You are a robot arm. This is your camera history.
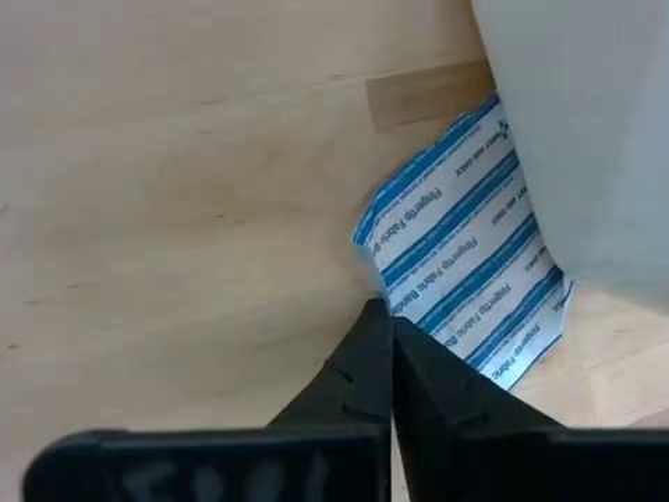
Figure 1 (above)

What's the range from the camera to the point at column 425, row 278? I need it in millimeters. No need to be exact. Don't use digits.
One hundred three millimetres.
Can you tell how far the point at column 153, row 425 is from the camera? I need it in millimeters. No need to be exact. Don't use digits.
Eighty-six millimetres.
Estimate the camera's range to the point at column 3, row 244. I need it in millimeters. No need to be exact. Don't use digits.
Seventy-eight millimetres.
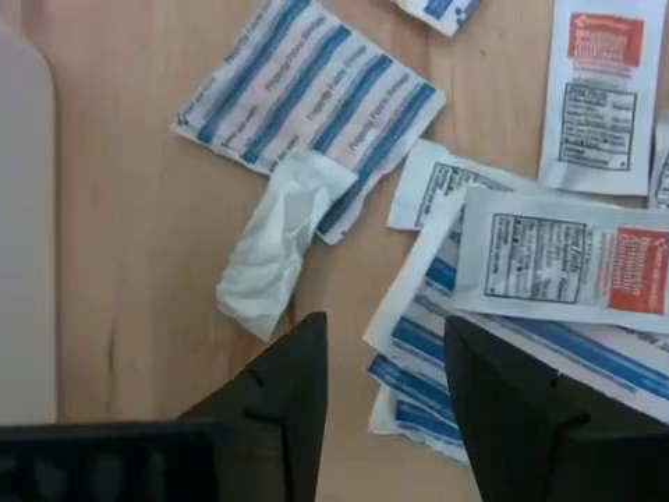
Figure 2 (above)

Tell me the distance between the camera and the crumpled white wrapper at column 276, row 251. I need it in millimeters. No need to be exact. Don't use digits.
One hundred thirty-five millimetres.
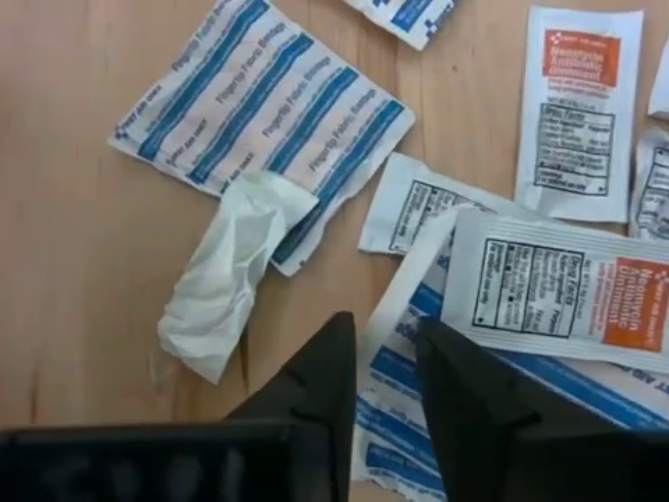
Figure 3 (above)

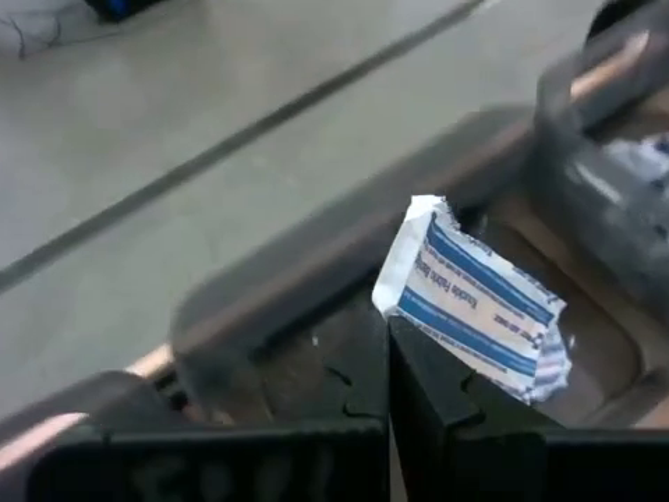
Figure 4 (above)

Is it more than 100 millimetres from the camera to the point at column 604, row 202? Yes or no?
Yes.
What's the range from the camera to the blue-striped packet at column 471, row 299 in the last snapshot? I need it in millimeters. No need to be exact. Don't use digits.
One hundred thirty-five millimetres.
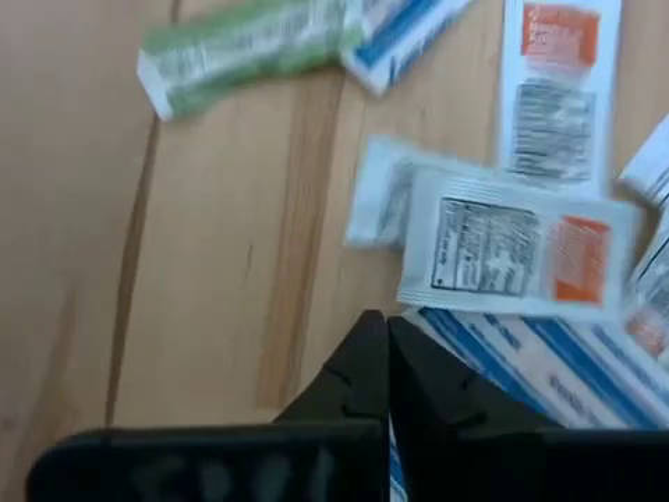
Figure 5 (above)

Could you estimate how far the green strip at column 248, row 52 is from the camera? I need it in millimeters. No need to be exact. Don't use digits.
One hundred thirteen millimetres.
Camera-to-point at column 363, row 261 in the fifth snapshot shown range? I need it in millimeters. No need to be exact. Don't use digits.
One hundred fifteen millimetres.
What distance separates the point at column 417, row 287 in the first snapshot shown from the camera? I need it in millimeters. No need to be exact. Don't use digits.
One hundred three millimetres.
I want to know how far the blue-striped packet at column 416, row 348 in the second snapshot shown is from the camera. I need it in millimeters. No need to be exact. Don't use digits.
One hundred twenty-seven millimetres.
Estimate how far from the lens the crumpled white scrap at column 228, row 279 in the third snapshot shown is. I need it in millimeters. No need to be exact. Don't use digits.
One hundred twenty-two millimetres.
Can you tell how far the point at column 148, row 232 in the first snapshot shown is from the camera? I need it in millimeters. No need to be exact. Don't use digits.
Eighty-three millimetres.
